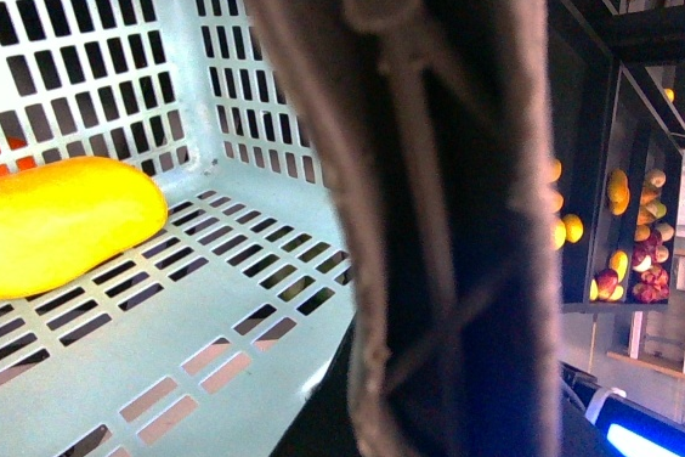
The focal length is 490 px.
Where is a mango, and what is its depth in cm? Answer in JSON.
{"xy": [52, 224], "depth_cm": 24.2}
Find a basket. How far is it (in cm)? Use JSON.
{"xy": [271, 197], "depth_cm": 32.9}
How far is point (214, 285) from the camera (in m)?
0.265
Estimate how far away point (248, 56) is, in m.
0.303
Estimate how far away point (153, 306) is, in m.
0.252
